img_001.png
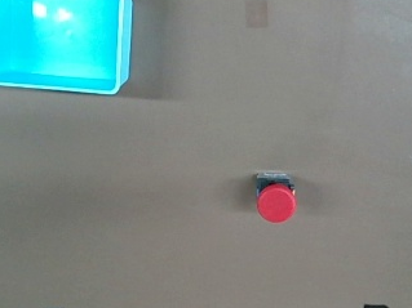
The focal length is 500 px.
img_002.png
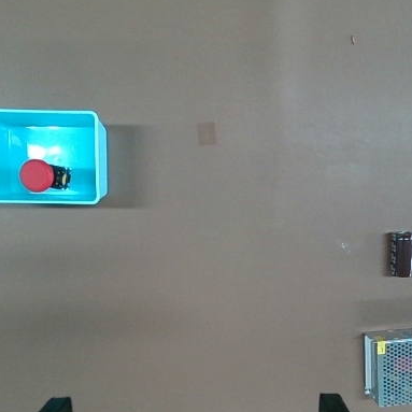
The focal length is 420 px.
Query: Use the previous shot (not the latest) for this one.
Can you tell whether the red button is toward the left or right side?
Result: Right.
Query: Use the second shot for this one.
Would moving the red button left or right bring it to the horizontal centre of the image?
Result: Right.
